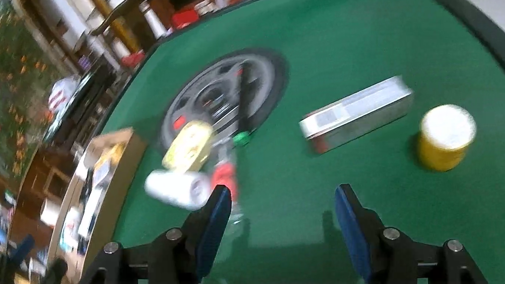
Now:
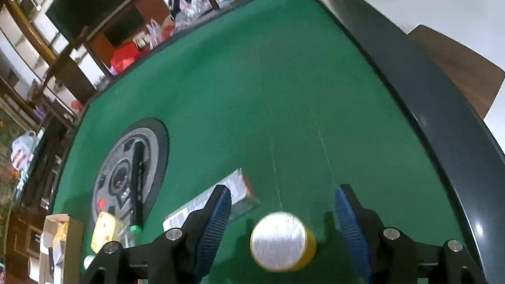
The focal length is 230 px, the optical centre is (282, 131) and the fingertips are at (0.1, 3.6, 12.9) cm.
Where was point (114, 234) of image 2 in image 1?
[206, 144]
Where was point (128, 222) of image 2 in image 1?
[229, 133]
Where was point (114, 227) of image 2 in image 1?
[208, 136]
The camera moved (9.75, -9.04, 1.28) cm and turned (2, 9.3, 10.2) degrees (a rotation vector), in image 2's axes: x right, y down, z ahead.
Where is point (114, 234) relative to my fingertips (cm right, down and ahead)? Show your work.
In image 1: (206, 144)
Lens distortion: too large to triangulate
Depth by eye: about 21.5 cm
Right of the camera: about -21.6 cm
Down from the camera: about 13.2 cm
From the fingertips = (right, down, depth) - fingertips = (-21.6, 13.2, 21.5) - (0.1, 3.6, 12.9) = (-21.7, 9.6, 8.6) cm
Between the fingers? no
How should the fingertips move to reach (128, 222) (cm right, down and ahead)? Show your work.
In image 1: (229, 133)
Lens distortion: too large to triangulate
Depth by eye: about 23.1 cm
Right of the camera: about -19.8 cm
Down from the camera: about 11.8 cm
From the fingertips = (right, down, depth) - fingertips = (-19.8, 11.8, 23.1) - (0.1, 3.6, 12.9) = (-19.9, 8.2, 10.2) cm
Between the fingers? no
